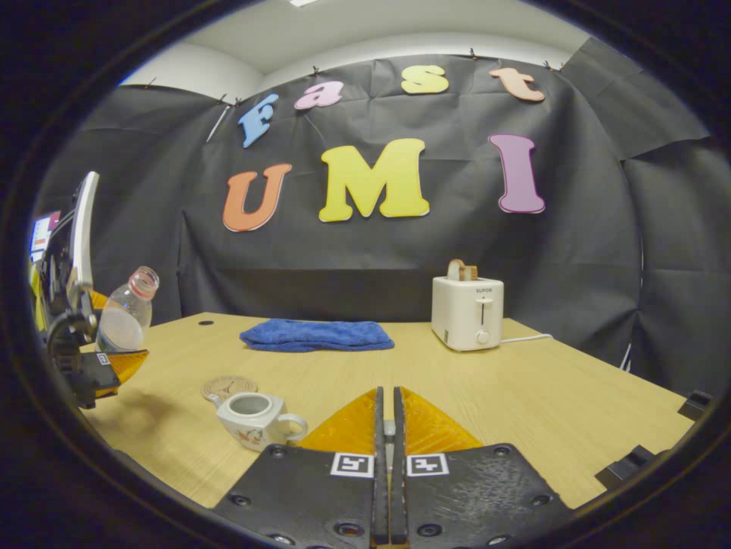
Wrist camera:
- the depth at pixel 450,184 (mm)? Number only.
= 673
- the depth at pixel 338,189 (mm)? Number only.
= 782
- the depth at pixel 240,157 (mm)? Number only.
= 919
